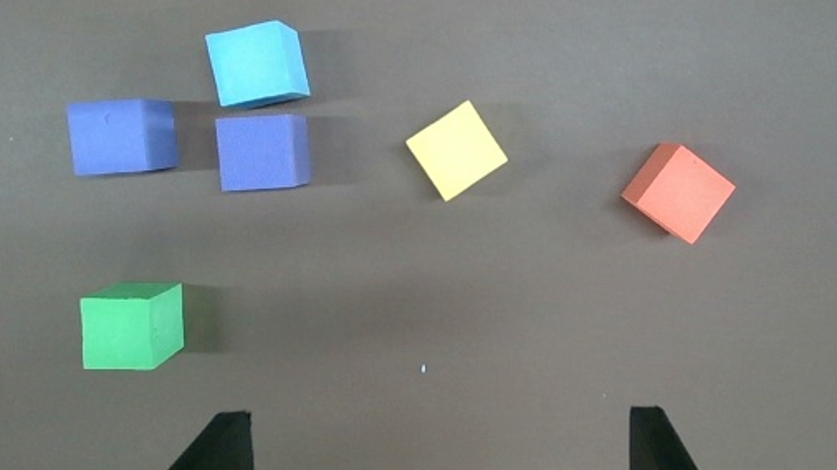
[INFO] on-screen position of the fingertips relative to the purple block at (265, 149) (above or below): Below
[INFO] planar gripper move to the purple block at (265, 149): Left 6.5 inches, then up 1.9 inches
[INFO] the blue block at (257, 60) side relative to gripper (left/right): Left
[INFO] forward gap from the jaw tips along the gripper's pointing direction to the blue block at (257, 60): 14.7 inches
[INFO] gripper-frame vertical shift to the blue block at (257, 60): Up 4.7 inches
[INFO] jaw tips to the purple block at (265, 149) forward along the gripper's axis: 14.6 inches
